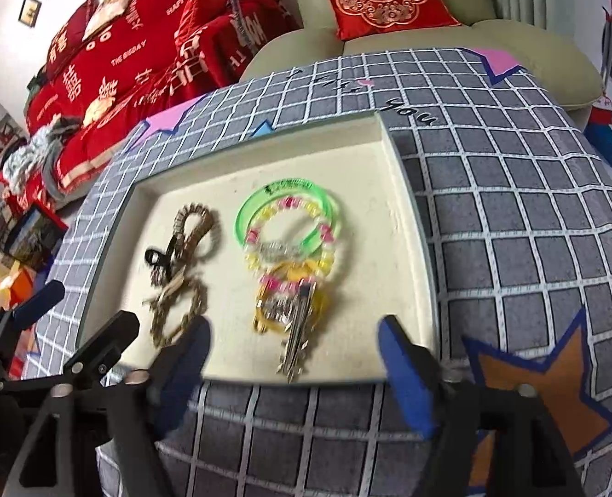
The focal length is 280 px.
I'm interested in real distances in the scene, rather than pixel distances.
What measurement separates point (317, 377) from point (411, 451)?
74 mm

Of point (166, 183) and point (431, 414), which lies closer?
point (431, 414)

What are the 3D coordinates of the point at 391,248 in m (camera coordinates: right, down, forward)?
(0.059, 0.000, 0.191)

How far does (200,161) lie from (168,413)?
25.9cm

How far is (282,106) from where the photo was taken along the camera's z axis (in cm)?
33.6

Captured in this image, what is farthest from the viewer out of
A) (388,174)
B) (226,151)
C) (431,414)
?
(226,151)

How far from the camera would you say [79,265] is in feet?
1.01

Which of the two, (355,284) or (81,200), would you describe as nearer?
(355,284)

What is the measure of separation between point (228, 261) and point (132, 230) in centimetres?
15.3

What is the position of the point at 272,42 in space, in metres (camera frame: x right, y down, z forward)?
(-0.092, -0.605, 0.666)

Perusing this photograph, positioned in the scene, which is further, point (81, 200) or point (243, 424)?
point (81, 200)

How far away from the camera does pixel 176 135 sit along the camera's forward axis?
39.2 cm

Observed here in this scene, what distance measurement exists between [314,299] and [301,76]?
0.36 metres

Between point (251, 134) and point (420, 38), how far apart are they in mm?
649

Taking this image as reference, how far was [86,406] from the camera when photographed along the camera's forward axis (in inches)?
2.43

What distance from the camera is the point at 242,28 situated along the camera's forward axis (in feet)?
2.19

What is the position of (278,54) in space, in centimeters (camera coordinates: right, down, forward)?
(-6.5, -50.1, 60.4)

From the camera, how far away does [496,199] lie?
7.26 inches

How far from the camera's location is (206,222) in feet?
0.79

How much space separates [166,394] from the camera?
6.7cm

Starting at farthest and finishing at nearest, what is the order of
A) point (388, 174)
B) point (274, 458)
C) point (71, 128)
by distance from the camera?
1. point (71, 128)
2. point (388, 174)
3. point (274, 458)

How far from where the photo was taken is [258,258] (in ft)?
0.62

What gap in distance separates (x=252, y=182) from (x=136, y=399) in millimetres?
231
